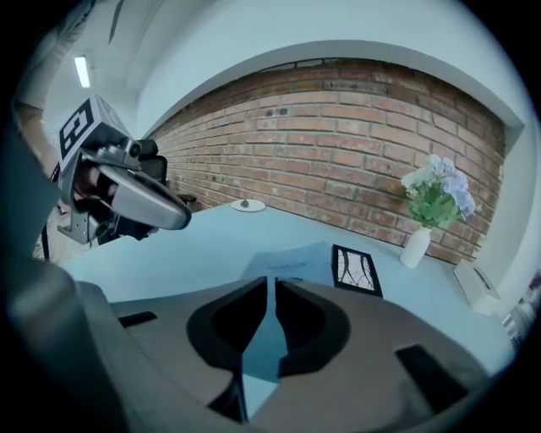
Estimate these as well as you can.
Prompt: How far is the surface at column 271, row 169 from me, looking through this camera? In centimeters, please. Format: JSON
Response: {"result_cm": 56.0}

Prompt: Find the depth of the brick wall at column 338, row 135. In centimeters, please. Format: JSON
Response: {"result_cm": 38.7}

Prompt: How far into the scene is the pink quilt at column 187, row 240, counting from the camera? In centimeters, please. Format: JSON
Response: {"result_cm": null}

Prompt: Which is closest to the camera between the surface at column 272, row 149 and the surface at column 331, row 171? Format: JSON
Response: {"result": "surface at column 331, row 171"}

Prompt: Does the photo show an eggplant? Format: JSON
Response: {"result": false}

